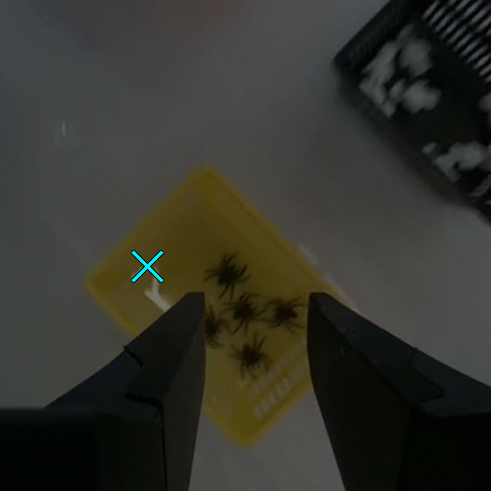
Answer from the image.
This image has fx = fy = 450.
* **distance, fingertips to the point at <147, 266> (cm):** 23.6
